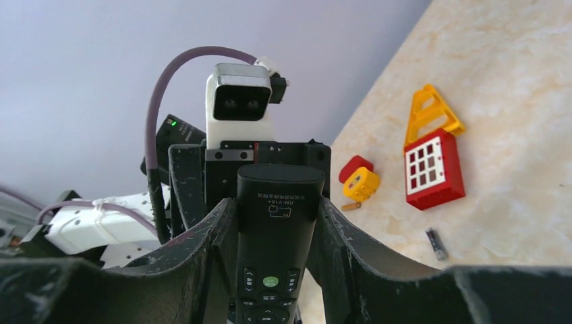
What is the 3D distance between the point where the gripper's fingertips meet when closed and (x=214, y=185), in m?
0.093

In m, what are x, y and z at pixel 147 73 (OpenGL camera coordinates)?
(-0.310, 0.201, -0.647)

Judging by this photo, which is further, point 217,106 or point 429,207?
point 429,207

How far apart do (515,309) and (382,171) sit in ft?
1.663

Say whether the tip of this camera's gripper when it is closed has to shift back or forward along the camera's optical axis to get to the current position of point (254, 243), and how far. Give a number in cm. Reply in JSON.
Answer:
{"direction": "back", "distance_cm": 2.0}

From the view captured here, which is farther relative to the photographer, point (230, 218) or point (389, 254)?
point (230, 218)

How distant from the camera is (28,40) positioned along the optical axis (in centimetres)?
58.7

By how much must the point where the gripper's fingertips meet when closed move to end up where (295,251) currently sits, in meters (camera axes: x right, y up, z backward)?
(0.008, -0.019, 0.017)

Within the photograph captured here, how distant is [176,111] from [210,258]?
2.219 feet

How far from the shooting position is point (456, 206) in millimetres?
362

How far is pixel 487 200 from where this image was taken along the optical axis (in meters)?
0.333

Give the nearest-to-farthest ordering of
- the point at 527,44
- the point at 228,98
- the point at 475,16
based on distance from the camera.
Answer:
the point at 228,98 < the point at 527,44 < the point at 475,16

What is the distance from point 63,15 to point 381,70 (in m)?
0.706

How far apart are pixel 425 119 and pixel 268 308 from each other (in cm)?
42.7

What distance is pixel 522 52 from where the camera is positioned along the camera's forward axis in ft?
1.250

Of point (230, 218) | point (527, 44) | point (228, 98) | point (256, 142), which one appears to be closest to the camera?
point (230, 218)

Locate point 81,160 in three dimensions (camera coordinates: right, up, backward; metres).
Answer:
(-0.495, 0.007, -0.700)

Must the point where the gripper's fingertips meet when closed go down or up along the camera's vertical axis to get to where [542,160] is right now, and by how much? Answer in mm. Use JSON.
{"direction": "up", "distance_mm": 24}

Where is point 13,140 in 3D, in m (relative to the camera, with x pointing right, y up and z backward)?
(-0.622, 0.053, -0.658)

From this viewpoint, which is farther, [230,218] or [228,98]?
[228,98]

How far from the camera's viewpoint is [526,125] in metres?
0.333

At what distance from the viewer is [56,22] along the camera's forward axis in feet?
1.910

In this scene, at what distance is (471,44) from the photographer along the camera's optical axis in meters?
0.469

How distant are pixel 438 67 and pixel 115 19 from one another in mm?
642

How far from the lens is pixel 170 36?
0.624m

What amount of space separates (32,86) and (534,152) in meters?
0.886

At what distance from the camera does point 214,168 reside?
225mm
